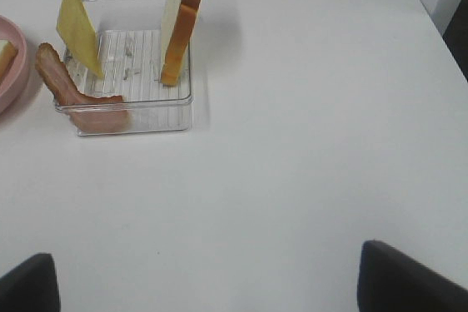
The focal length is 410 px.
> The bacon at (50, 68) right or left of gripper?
left
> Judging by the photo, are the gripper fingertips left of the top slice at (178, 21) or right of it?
right
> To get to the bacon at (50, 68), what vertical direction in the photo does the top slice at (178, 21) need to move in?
down
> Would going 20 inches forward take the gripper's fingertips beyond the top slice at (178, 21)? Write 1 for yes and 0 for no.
1
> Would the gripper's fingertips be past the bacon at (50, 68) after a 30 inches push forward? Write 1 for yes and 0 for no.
1
